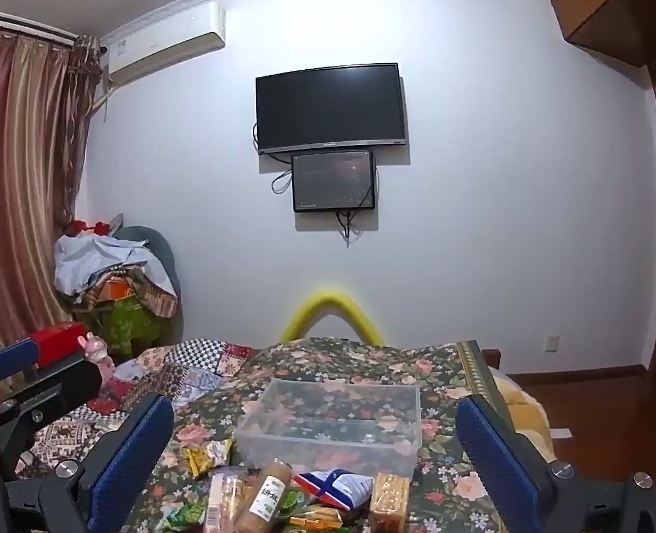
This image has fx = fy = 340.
**Q: distance between the surface at column 229, row 137 and the surface at column 143, row 454?**
distance from the surface at column 229, row 137 to the surface at column 143, row 454 is roughly 1852 millimetres

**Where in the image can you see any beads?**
This photo doesn't show any beads.

**At which pixel can you see a yellow packet, and how far away, in millimeters?**
column 208, row 455, 446 millimetres

